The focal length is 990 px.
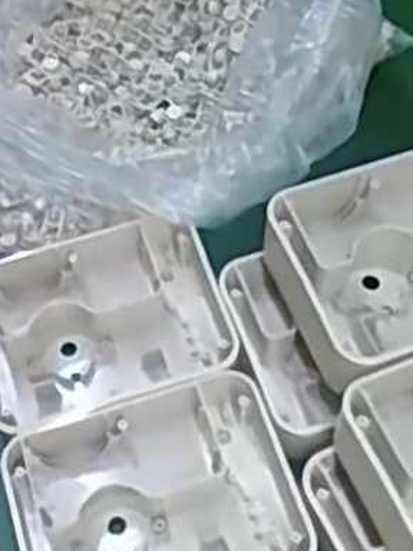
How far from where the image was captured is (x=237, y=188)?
53.0 cm

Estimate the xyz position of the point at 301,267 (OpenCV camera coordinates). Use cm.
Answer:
(4.4, -0.4, 47.0)

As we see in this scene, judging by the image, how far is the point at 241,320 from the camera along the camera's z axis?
507mm

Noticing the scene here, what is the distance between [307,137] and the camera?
54.4 centimetres

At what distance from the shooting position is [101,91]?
59.8 cm

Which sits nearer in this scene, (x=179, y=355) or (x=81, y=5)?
(x=179, y=355)

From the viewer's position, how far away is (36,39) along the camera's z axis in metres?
0.600

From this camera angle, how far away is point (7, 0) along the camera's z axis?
0.589m

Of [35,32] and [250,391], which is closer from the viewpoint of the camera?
[250,391]

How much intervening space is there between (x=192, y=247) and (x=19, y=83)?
0.151 m

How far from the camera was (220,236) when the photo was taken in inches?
20.84

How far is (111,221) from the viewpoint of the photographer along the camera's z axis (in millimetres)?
539

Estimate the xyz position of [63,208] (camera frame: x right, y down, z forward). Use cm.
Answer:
(-7.9, -3.7, 54.1)

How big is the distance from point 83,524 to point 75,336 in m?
0.103

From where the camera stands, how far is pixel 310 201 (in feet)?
1.683

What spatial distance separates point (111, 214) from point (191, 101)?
0.366 ft

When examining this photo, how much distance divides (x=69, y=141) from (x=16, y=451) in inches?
6.48

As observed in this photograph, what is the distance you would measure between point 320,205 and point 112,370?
139 mm

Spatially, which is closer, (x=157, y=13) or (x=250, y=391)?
(x=250, y=391)

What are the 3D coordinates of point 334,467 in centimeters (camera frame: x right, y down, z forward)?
(5.8, 8.6, 46.7)

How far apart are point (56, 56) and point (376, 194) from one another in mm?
218
